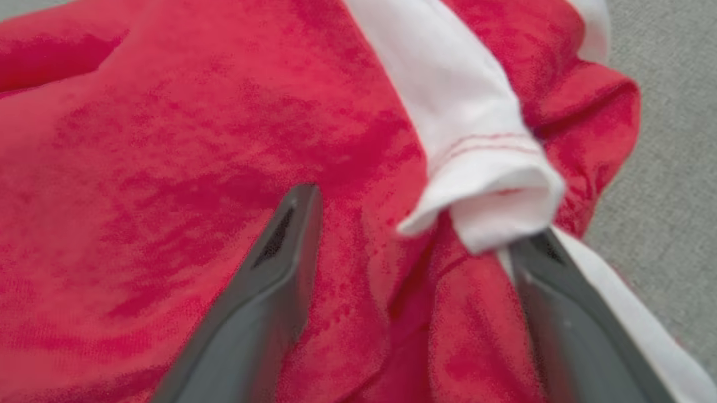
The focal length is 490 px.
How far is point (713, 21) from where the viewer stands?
7.80 inches

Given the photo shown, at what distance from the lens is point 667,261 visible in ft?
0.448

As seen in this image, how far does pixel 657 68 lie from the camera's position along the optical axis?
18.0cm

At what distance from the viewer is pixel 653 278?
134 mm

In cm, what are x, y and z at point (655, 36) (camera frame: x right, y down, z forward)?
(12.9, -7.1, 19.2)

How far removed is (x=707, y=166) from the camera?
0.505 ft

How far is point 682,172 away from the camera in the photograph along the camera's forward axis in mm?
153

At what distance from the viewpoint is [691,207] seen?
0.146 meters

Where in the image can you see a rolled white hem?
(479, 179)

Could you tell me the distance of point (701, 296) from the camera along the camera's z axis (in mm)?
131
